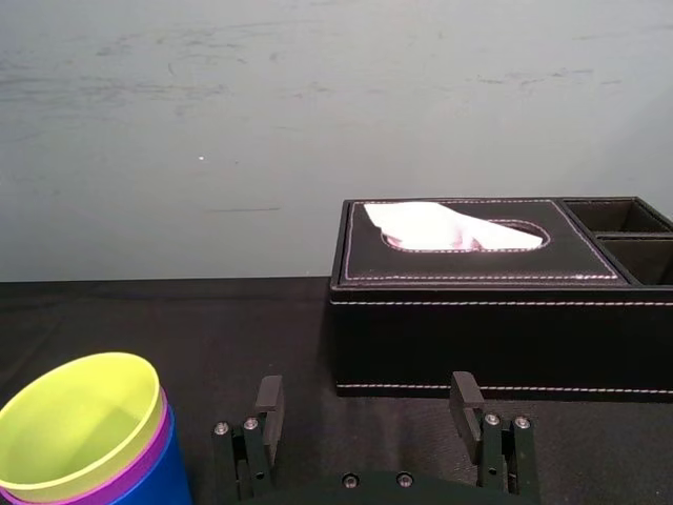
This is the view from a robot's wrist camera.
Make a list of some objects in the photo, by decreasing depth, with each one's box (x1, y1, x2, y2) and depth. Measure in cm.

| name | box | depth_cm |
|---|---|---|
| white tissue | [365, 202, 543, 250] | 28.2 |
| black leather tissue box | [324, 198, 673, 401] | 23.9 |
| yellow cup | [0, 352, 163, 503] | 19.5 |
| purple cup | [0, 389, 172, 505] | 15.7 |

